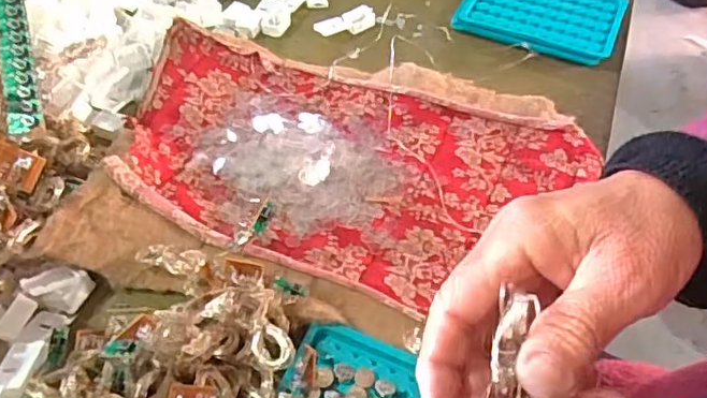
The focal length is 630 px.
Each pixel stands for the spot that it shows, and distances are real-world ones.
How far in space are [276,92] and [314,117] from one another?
1.68 inches

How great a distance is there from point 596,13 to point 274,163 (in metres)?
0.32

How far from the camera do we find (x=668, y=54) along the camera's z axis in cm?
155.5

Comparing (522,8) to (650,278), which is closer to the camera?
(650,278)

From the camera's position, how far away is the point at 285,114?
47.8cm

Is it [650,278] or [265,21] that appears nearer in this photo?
[650,278]

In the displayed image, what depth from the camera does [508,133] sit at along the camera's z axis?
463mm

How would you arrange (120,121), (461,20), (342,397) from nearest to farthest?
(342,397) → (120,121) → (461,20)

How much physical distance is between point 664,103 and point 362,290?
4.341ft

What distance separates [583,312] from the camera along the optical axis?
23.0 centimetres

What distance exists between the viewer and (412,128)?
1.519ft

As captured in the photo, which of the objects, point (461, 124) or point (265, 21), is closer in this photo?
point (461, 124)

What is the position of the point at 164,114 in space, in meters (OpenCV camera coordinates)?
(-0.141, -0.064, 0.476)

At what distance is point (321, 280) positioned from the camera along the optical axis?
0.38m

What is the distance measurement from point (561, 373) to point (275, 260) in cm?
21.0

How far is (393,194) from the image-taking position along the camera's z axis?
430 millimetres

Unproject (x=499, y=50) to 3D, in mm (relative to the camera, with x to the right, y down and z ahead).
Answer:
(124, -127, 530)

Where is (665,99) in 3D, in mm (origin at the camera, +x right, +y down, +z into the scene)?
(741, -237, 1460)

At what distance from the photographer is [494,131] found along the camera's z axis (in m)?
0.46

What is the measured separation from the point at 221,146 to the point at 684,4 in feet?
5.47

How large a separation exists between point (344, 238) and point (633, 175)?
7.74 inches

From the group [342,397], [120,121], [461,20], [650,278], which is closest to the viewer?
[650,278]

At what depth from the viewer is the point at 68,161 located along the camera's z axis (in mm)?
437
